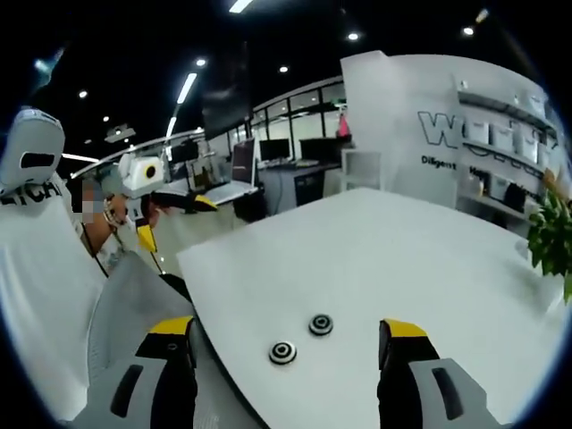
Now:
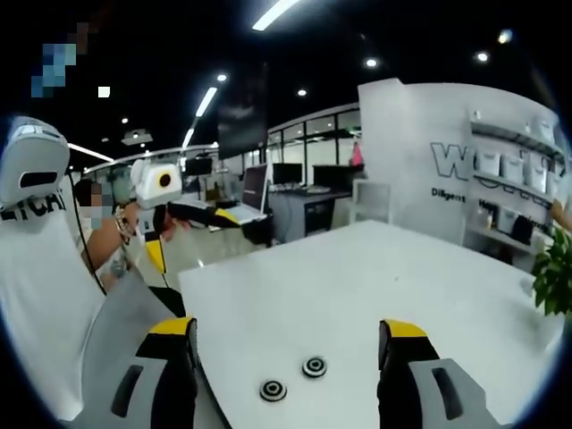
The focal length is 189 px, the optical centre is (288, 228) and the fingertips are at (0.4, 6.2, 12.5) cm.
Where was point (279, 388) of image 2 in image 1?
[288, 349]
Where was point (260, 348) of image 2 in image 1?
[264, 312]
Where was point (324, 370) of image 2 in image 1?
[331, 327]
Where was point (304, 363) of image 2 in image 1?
[310, 321]
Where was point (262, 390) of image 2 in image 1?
[271, 352]
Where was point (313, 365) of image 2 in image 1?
[319, 323]
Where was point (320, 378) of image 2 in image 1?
[327, 336]
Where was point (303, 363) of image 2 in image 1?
[309, 321]
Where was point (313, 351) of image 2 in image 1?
[317, 311]
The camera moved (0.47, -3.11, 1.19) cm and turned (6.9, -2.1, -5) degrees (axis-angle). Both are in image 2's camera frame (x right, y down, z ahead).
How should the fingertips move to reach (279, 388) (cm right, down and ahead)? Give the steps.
Same point in image 1: (288, 349)
Lens distortion: too large to triangulate
Depth by eye ≈ 21.7 cm
Right of the camera ≈ -1.4 cm
Down from the camera ≈ 24.8 cm
From the fingertips = (right, down, depth) - fingertips = (-1.4, 24.8, 21.7) - (0.4, 6.2, 12.5) = (-1.8, 18.6, 9.2) cm
Would closing now pinch that exact spot? no
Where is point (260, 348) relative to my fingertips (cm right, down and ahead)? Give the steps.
Same point in image 1: (264, 312)
Lens distortion: too large to triangulate
Depth by eye ≈ 32.0 cm
Right of the camera ≈ -5.5 cm
Down from the camera ≈ 23.7 cm
From the fingertips = (right, down, depth) - fingertips = (-5.5, 23.7, 32.0) - (0.4, 6.2, 12.5) = (-5.9, 17.5, 19.5) cm
Would closing now pinch that exact spot? no
